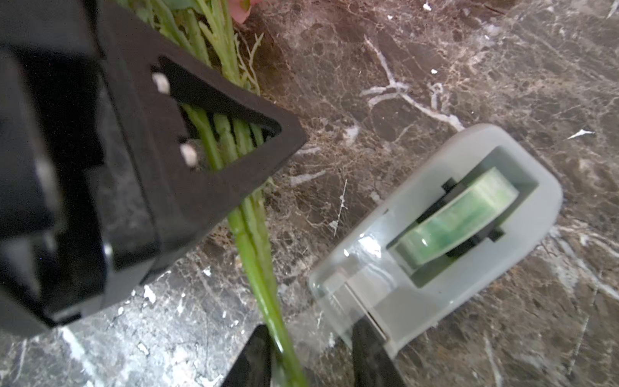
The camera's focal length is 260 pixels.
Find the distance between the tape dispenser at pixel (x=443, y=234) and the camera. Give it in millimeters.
100 millimeters
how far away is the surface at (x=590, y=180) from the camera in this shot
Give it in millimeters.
161 millimeters
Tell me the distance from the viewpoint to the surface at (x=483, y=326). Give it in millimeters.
141 millimeters
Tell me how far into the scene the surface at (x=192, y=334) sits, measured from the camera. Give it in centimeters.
14.4 centimeters
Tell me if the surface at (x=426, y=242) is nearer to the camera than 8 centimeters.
No
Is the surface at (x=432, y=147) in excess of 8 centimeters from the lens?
Yes
